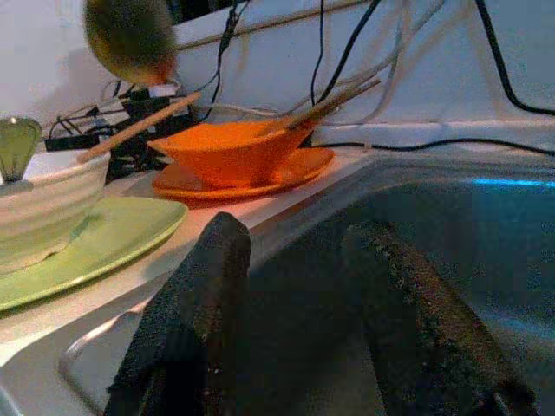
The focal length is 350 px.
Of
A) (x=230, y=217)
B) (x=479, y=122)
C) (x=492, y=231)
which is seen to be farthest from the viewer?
(x=479, y=122)

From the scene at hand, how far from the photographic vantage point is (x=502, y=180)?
0.322 m

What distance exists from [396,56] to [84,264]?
1.310 feet

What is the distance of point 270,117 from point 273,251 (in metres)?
0.365

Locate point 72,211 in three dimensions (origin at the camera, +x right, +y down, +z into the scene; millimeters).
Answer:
(-140, 5, 237)

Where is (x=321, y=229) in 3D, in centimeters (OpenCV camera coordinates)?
(3.6, 2.0, 28.5)

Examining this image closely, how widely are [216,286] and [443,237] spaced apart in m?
0.333

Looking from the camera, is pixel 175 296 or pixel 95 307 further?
pixel 95 307

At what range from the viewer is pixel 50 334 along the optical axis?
0.171 m

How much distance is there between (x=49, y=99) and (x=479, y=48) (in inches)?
29.16

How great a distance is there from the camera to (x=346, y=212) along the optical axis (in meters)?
0.311

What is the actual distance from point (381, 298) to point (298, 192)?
0.912ft

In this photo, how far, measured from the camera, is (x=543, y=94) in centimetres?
35.4

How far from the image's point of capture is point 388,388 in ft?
0.234

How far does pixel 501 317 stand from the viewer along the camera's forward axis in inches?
13.52

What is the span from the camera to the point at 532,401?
0.052 metres

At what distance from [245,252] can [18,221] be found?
18.6 centimetres

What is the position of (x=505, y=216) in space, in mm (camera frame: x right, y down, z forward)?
(214, 11, 326)

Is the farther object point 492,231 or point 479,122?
point 479,122

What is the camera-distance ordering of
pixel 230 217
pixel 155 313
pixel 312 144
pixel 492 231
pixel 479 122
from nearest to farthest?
pixel 155 313
pixel 230 217
pixel 492 231
pixel 479 122
pixel 312 144

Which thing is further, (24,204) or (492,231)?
(492,231)

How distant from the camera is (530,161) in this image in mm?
346

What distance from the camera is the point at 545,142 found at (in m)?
0.357
